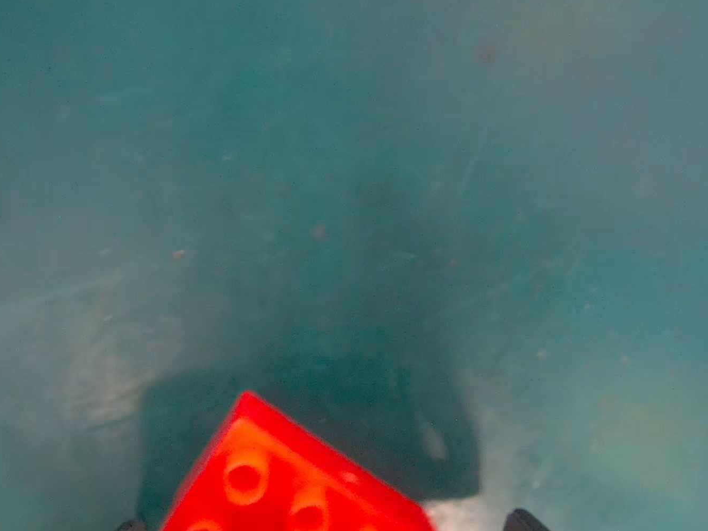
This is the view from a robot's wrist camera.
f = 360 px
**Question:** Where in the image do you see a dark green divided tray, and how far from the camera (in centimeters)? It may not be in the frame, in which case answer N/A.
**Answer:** N/A

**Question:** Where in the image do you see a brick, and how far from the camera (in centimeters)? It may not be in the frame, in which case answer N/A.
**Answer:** x=300, y=519, 8 centimeters

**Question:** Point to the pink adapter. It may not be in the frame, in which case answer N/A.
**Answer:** N/A

